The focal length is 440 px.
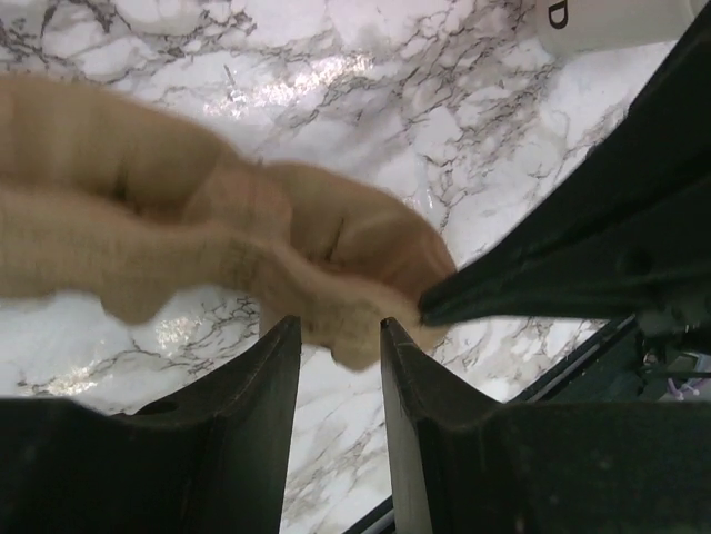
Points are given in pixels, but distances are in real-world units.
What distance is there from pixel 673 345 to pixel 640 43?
40.1 centimetres

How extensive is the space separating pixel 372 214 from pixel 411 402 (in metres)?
0.16

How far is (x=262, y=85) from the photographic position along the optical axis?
0.817ft

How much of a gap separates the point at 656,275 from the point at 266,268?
12.6cm

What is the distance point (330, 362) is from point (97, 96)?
0.20m

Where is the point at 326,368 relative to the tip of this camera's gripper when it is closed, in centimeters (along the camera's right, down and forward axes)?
(-1.6, 4.8, 15.5)

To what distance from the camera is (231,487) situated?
6.9 cm

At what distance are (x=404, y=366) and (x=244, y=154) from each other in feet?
0.63

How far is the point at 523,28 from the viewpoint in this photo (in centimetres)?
34.1

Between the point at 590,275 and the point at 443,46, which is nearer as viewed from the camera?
the point at 590,275

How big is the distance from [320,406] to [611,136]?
0.25m

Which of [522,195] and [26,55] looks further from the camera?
[522,195]

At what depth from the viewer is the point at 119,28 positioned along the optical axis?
0.21 meters

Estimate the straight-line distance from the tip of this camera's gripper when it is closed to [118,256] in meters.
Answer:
0.08

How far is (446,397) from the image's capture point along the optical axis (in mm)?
80

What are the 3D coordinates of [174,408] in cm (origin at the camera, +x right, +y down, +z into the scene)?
(-3.0, 2.3, 7.2)

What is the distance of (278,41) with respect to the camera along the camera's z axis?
0.818 ft

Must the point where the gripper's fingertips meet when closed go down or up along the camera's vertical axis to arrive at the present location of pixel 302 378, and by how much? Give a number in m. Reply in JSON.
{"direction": "down", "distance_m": 0.054}

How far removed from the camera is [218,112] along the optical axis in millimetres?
240

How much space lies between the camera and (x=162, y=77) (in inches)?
8.80

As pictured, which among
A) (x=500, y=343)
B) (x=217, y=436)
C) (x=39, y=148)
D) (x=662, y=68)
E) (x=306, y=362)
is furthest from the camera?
(x=500, y=343)

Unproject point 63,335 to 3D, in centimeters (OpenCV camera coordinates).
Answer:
(-15.1, 3.2, 22.1)

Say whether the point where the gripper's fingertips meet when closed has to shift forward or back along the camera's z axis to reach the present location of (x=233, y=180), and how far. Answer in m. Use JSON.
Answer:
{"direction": "forward", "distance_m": 0.027}

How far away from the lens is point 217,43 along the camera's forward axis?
0.23 metres

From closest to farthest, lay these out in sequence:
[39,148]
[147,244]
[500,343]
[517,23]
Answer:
[147,244] → [39,148] → [517,23] → [500,343]

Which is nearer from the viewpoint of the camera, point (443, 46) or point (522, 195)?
point (443, 46)

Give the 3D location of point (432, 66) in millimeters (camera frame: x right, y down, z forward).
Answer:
(52, -145, 304)
